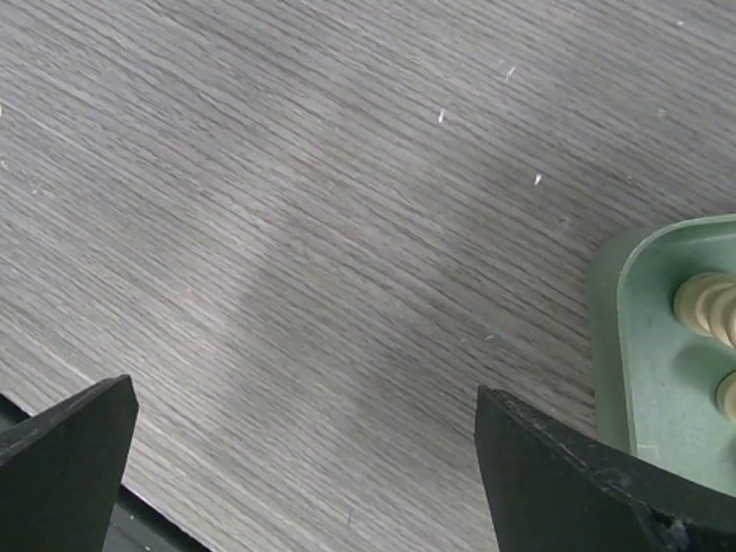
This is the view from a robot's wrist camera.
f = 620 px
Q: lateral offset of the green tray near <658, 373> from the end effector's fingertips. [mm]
right 104 mm

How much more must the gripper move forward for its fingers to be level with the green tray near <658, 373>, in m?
about 0.024 m

